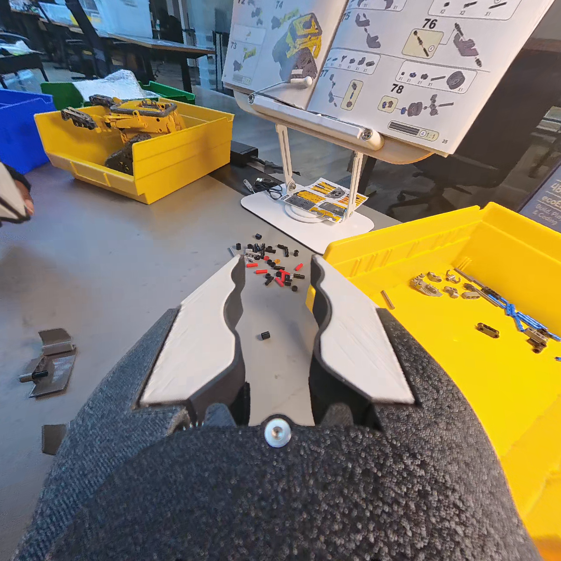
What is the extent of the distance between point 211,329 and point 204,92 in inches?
242.27

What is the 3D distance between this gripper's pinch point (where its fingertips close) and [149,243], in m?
0.278

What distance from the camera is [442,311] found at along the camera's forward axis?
0.306 metres

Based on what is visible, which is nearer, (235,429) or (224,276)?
(235,429)

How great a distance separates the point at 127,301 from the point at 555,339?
51.8 cm

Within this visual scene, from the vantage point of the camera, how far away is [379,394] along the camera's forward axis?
6.3 centimetres

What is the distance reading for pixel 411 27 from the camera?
238mm

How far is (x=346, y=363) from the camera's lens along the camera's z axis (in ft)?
0.234

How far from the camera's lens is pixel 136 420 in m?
0.057

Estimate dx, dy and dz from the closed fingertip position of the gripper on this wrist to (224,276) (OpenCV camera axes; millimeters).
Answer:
(-27, 12, -40)

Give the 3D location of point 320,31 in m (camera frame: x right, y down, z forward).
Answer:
(0.049, -0.299, 0.282)

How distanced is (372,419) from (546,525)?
0.153 metres

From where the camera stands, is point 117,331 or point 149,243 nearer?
point 117,331

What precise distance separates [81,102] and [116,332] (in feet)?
2.413

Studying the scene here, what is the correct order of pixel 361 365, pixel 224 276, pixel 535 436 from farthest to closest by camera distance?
pixel 535 436 → pixel 224 276 → pixel 361 365

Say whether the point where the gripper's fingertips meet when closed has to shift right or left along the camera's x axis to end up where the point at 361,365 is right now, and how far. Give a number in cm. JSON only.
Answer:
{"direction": "right", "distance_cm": 2.4}

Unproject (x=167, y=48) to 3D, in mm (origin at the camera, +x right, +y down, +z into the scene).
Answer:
(-1151, -2376, 2406)

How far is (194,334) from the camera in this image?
8.1cm

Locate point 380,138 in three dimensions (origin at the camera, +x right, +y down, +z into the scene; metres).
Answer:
(0.114, -0.162, 0.268)

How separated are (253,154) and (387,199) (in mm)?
1936

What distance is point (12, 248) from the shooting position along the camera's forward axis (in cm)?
31.2

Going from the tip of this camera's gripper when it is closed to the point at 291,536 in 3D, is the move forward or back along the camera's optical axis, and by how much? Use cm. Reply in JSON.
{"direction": "back", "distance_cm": 11.4}

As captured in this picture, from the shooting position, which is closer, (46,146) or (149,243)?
(149,243)

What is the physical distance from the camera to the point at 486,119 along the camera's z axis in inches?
60.30

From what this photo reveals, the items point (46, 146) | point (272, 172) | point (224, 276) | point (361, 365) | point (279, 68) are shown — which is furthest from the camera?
point (272, 172)

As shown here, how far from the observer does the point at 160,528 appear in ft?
0.129

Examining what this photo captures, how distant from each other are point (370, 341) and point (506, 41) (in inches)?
12.21
